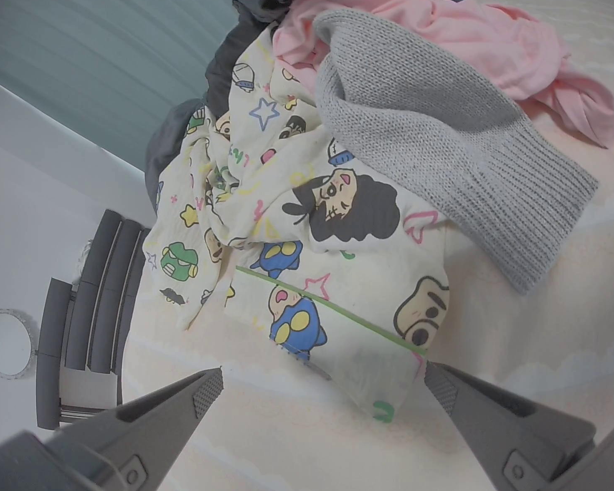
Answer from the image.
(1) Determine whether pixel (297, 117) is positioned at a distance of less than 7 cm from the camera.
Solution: No.
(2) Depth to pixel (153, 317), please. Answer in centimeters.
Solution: Maybe 29.9 cm.
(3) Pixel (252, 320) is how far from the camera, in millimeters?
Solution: It's about 166 mm away.
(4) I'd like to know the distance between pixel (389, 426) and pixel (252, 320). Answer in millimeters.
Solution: Looks like 123 mm.
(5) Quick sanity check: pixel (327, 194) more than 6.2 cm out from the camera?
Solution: Yes.
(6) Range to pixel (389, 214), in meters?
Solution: 0.109 m, roughly.
